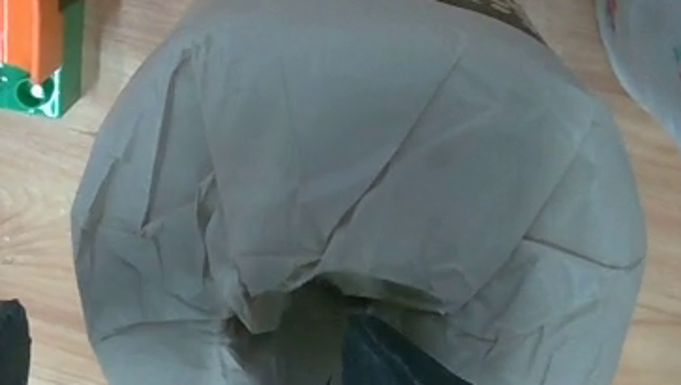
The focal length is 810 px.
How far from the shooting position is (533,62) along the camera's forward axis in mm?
126

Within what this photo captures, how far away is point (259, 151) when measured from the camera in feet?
0.395

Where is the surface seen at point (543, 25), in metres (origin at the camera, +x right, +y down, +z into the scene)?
(0.054, -0.046, 0.235)

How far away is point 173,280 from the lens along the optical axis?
13.3cm

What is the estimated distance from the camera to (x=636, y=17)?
0.198m

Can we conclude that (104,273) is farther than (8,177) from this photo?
No

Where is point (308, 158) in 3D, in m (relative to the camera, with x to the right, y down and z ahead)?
(-0.005, -0.005, 0.121)

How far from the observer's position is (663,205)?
0.257 meters

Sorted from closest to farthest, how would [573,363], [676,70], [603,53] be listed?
[573,363]
[676,70]
[603,53]

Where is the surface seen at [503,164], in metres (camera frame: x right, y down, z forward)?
(0.023, -0.004, 0.124)

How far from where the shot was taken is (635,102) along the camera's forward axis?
0.244 m

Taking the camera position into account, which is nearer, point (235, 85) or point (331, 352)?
point (235, 85)

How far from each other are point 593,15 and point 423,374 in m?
0.156

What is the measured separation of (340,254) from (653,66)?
0.105 m

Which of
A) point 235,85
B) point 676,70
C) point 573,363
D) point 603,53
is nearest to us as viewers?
point 235,85

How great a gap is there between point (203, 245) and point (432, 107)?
0.135ft

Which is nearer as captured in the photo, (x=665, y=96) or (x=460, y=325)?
(x=460, y=325)

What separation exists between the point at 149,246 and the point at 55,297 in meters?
0.161

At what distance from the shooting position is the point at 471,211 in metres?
0.127

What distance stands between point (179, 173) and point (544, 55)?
0.195 ft

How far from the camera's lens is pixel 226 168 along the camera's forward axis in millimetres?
121

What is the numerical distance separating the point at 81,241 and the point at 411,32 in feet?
0.210

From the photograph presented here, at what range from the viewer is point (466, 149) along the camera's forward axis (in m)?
0.122
